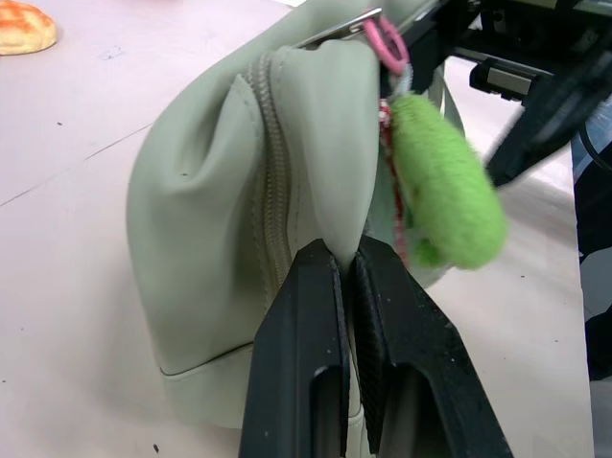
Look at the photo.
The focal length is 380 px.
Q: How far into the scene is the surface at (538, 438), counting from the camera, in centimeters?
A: approx. 19.3 cm
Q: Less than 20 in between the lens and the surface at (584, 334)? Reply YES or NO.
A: YES
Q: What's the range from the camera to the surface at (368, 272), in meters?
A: approx. 0.072 m
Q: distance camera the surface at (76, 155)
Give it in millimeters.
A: approx. 297 mm
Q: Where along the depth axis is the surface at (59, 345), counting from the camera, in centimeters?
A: approx. 18.9 cm
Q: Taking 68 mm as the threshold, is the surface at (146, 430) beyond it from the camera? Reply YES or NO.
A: YES
